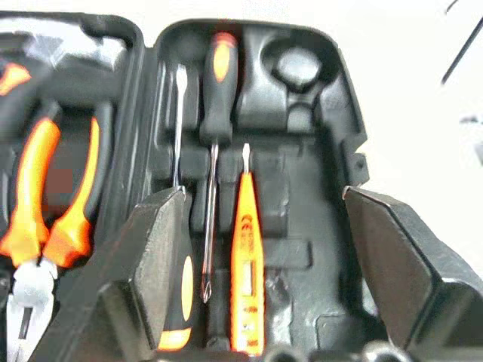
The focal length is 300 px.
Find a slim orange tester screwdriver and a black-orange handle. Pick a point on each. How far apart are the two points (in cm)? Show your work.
Slim orange tester screwdriver: at (247, 248), depth ≈ 12.6 cm
Black-orange handle: at (68, 244), depth ≈ 11.3 cm
Offset in the image plane ≈ 6.9 cm
Depth offset = 12.6 - 11.3 = 1.3 cm
Straight-line distance = sqrt(offset in the image plane^2 + depth offset^2) = sqrt(6.9^2 + 1.3^2) = 7.0 cm
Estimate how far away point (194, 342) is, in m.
0.116
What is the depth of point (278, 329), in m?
0.121
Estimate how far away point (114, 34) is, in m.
0.170
